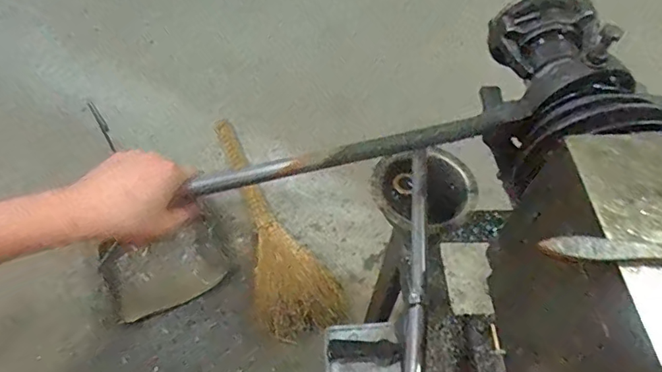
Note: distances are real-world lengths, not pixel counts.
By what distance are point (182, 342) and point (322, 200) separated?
583 mm

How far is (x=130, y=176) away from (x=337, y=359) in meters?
0.337

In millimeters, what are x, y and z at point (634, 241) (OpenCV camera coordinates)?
(194, 36, 317)

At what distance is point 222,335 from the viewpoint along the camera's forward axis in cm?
131.9

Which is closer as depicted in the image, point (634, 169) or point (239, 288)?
point (634, 169)

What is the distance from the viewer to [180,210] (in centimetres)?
45.3

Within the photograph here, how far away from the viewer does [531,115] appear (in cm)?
47.4

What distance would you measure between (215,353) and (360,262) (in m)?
0.475

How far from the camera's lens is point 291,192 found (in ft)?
5.201

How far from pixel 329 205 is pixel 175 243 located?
1.566ft

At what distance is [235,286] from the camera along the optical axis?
55.00 inches

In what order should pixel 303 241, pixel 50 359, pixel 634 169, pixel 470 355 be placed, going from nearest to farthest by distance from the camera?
pixel 634 169 < pixel 470 355 < pixel 50 359 < pixel 303 241

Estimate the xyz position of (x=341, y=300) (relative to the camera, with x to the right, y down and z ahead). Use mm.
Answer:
(30, 311, 1352)

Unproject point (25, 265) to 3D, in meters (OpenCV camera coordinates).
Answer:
(-0.834, 0.217, 1.358)

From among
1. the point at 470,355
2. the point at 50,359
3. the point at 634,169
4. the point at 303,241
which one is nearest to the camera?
the point at 634,169

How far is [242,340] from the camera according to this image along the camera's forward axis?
1.310m

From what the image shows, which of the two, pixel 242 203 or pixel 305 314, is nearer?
pixel 305 314

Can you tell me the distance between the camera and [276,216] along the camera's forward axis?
1.560 meters

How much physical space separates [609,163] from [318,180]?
125.7 centimetres

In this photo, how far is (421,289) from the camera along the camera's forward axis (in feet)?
1.495

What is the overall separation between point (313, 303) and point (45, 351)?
2.265 feet

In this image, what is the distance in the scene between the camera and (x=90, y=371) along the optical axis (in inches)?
49.18

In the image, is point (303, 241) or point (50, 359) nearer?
point (50, 359)
